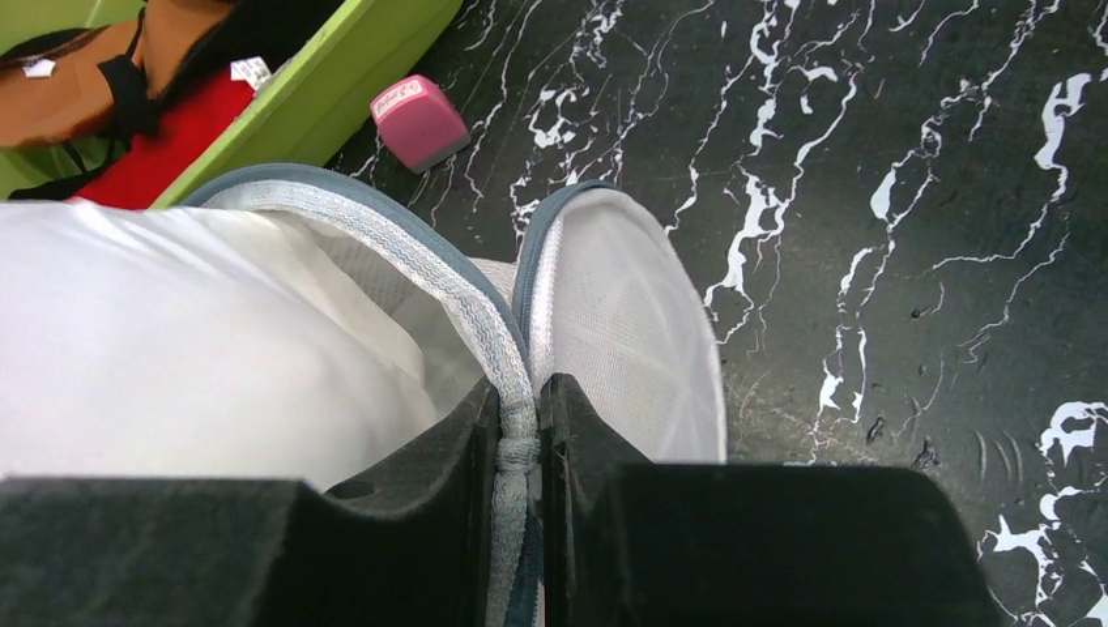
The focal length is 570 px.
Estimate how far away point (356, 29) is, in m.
0.302
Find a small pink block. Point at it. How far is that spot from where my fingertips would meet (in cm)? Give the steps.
Where the fingertips would meet: pixel (523, 384), depth ≈ 14.9 cm
Small pink block: pixel (420, 120), depth ≈ 31.5 cm
Ahead = object depth - fingertip depth = 31.5 - 14.9 = 16.6 cm
Right of the fingertips ≈ -6.7 cm
Down from the fingertips ≈ -12.8 cm
Distance = √(ahead² + right² + down²) = √(16.6² + (-6.7)² + (-12.8)²) = 22.0 cm
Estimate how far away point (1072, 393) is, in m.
0.233
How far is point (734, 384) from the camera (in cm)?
27.0
